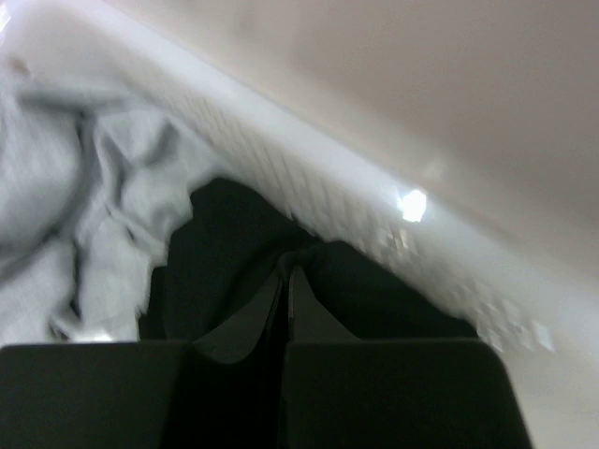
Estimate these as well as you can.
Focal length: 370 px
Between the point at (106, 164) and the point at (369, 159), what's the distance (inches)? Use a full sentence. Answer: The distance separating the point at (106, 164) and the point at (369, 159) is roughly 6.7 inches.
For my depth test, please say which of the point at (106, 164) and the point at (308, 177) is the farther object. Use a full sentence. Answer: Out of the point at (106, 164) and the point at (308, 177), the one further from the camera is the point at (106, 164).
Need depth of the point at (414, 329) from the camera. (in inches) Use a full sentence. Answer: In camera coordinates, the point at (414, 329) has a depth of 5.2 inches.
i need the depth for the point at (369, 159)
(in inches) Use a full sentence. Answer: The point at (369, 159) is at a depth of 5.2 inches.
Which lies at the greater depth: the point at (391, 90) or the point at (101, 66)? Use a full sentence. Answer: Depth comparison of the point at (391, 90) and the point at (101, 66): the farther is the point at (101, 66).
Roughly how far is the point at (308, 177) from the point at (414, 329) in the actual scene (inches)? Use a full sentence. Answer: The straight-line distance between the point at (308, 177) and the point at (414, 329) is 2.8 inches.
